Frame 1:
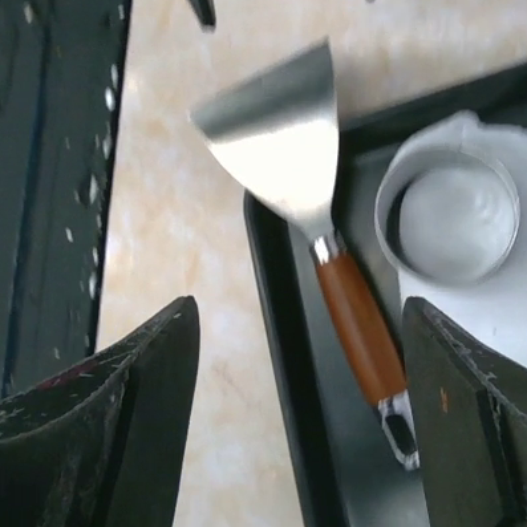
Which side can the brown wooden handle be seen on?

right

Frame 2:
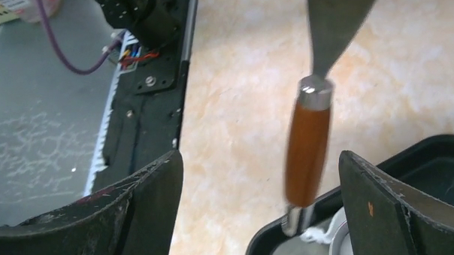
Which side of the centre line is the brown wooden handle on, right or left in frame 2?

right

